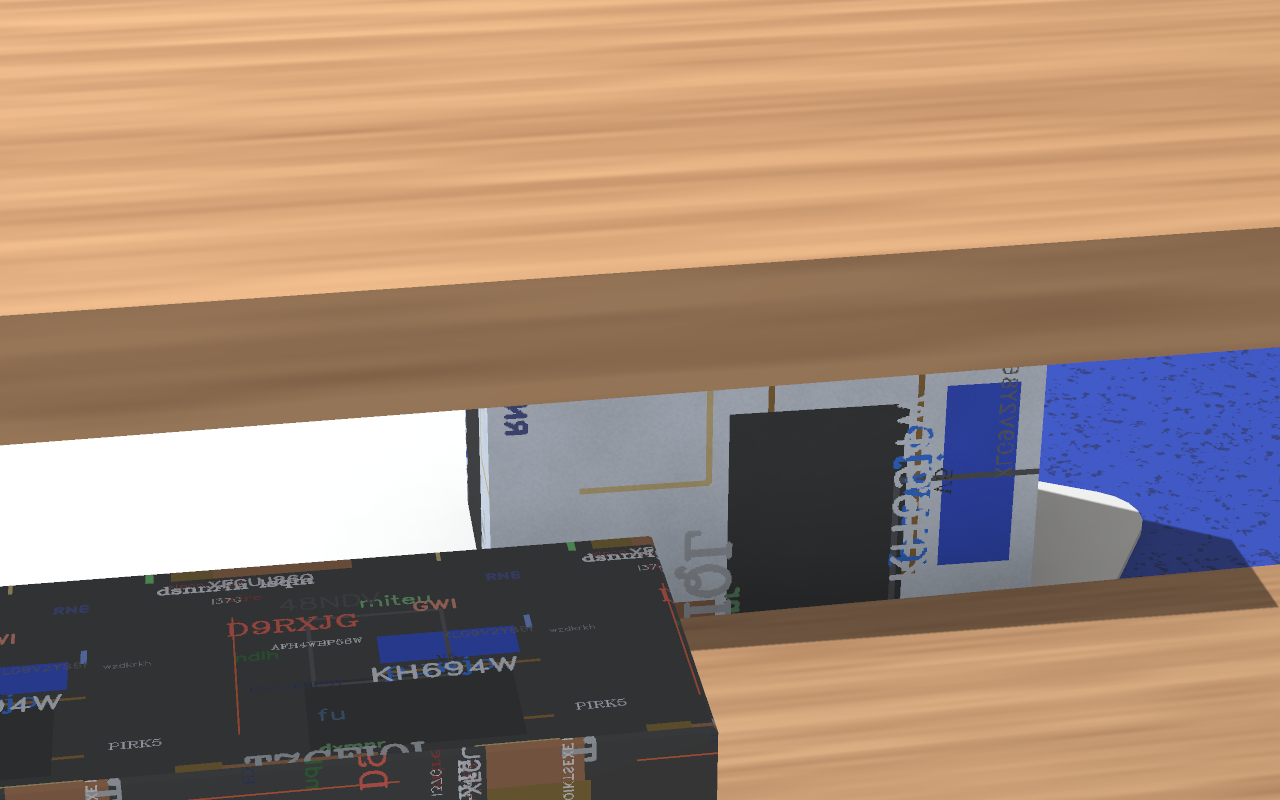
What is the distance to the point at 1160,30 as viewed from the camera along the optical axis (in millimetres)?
385

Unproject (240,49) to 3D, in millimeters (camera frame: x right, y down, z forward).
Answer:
(-55, -48, 377)

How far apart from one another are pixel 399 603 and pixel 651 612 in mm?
44

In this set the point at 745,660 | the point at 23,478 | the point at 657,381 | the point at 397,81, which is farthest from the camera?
the point at 23,478

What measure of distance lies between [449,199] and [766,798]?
25.2cm

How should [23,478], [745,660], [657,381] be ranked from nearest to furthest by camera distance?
[657,381], [745,660], [23,478]

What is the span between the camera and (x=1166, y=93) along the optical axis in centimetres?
36.2

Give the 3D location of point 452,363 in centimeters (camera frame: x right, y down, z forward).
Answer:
(-2.1, -0.4, 31.1)

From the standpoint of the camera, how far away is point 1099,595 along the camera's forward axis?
62.5 centimetres

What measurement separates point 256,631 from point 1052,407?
0.330 metres

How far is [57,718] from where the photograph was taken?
45.0cm

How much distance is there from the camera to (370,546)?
67.6 centimetres

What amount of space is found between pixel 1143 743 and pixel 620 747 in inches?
6.50

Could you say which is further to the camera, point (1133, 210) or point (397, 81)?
point (397, 81)

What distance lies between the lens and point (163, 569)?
66.6 centimetres

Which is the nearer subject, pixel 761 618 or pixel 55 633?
pixel 55 633

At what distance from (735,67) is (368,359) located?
86 mm

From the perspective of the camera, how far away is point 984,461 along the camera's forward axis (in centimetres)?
63.5

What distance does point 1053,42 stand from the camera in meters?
0.381

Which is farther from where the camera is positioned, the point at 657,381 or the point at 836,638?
the point at 836,638

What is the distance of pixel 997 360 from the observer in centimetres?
32.3

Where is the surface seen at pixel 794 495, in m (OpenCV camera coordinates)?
(0.035, 0.022, 0.632)

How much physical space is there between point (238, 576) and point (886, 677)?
0.537 feet
